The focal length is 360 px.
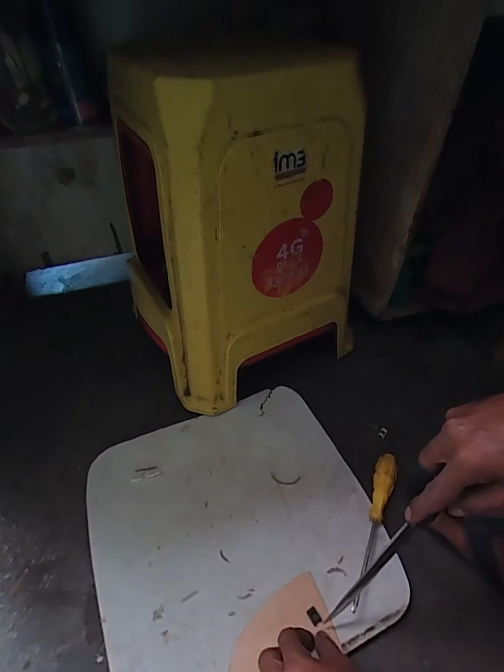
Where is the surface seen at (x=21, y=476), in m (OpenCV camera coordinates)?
(-0.364, 0.221, 0.576)

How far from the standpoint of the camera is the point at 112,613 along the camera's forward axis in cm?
45.2

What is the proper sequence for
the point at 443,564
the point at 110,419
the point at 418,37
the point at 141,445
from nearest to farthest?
the point at 418,37 < the point at 443,564 < the point at 141,445 < the point at 110,419

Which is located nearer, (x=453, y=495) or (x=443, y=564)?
(x=453, y=495)

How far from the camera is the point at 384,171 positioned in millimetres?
570

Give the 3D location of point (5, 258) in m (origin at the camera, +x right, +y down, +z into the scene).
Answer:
(-0.520, -0.164, 0.768)

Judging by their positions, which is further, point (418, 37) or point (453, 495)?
point (418, 37)

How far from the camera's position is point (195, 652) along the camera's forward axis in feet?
1.413

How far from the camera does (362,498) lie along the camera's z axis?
54.0 cm

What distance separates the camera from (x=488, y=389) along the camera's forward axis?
0.724 metres

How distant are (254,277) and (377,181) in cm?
27.3

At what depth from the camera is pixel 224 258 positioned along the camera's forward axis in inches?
18.10

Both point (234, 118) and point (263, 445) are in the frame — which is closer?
point (234, 118)

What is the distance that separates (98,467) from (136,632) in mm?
218

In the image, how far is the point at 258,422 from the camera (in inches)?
24.45

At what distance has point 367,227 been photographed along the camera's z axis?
65.7cm

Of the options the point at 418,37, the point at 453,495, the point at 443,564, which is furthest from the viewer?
the point at 443,564

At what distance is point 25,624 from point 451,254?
3.069ft

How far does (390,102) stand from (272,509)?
0.656 metres

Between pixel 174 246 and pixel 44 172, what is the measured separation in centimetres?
45.6

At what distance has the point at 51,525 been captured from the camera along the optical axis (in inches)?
20.57

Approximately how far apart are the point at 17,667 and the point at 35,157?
30.64 inches

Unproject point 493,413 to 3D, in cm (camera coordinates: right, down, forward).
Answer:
(20.9, 6.7, 31.6)
